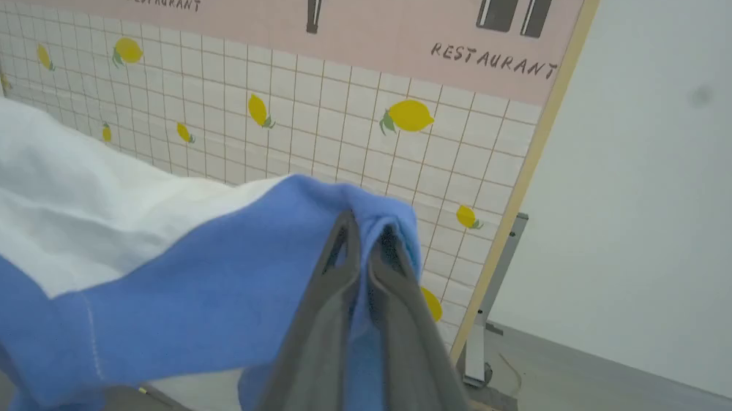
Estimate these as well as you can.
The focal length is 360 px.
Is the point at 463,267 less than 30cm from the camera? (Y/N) N
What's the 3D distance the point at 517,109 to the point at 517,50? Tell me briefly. About 7.9cm apart.
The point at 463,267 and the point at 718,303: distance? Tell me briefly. Roughly 49.8cm.
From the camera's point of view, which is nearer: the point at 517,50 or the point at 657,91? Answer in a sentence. The point at 517,50 sits closer.
